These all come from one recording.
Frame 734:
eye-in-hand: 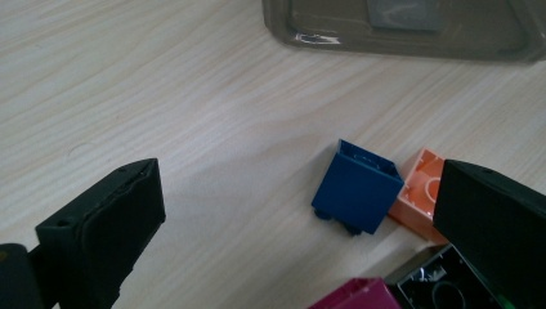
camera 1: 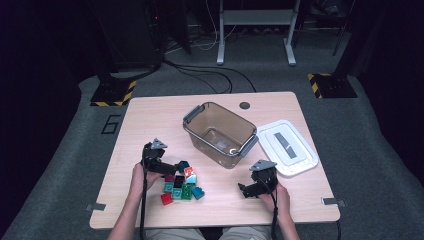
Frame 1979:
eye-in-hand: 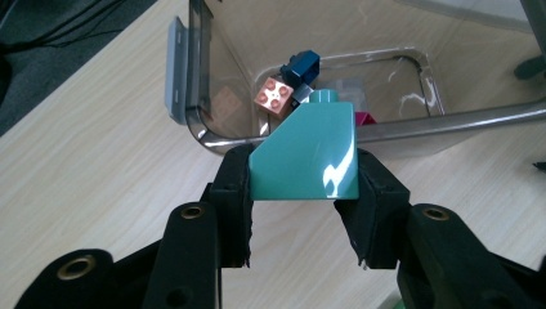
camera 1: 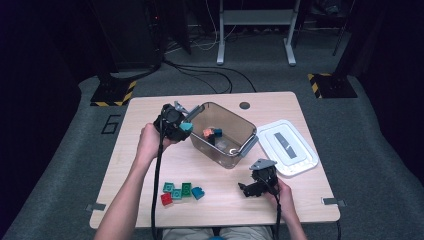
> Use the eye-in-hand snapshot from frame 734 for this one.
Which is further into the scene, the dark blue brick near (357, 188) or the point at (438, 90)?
the point at (438, 90)
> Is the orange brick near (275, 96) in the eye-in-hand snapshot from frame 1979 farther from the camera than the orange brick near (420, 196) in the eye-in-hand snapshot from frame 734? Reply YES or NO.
YES
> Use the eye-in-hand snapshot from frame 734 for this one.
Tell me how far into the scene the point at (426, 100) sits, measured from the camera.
174 mm
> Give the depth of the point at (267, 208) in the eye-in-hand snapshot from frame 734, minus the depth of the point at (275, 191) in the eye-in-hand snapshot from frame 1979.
52 mm
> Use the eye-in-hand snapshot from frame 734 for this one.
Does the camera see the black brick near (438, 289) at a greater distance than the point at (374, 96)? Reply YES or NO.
NO
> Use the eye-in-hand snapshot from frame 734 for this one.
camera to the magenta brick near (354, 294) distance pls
103 mm
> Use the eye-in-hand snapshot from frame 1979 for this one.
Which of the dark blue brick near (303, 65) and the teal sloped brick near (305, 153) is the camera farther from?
the dark blue brick
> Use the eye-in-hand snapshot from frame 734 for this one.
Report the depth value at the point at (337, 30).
192 mm
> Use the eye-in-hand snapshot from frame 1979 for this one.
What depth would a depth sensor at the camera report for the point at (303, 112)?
94 mm
